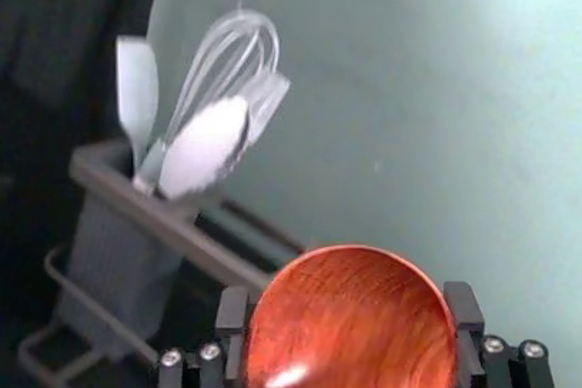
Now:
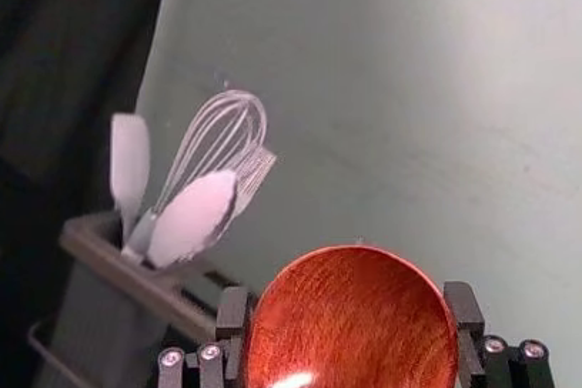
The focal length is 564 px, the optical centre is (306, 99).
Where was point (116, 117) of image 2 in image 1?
[122, 44]
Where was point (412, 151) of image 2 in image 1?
[431, 75]
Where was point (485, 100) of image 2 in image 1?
[509, 22]
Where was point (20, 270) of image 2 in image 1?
[37, 195]
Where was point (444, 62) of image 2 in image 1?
out of view
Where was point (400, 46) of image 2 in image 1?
out of view
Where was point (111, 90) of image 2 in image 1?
[123, 11]
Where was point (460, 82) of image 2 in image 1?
[482, 2]
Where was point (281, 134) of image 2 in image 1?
[296, 57]
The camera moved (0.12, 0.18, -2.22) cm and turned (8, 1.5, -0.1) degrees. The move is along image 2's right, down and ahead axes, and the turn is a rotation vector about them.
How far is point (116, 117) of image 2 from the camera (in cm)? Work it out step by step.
Match in image 1: (122, 44)
Lens distortion: small
Without the rotation = (122, 44) rotated by (-8, -1.5, 0.1) degrees = (106, 122)
Disparity in x = 106 − 116 = -10 px
Pixels from centre = 106 − 306 = -200 px
Depth = (focal length × move right − pixels from centre × move ahead) / disparity = (564 × 0.12 − (-200) × (-2.22)) / (-10) = (67.68 − 444) / (-10) = -376.32 / (-10) = 37.6 cm
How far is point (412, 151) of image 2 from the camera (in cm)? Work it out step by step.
Match in image 1: (431, 75)
Lens distortion: small
Without the rotation = (431, 75) rotated by (-8, -1.5, 0.1) degrees = (416, 154)
Disparity in x = 416 − 412 = 4 px, too small to triangulate
Depth by eye ≈ 82.8 cm
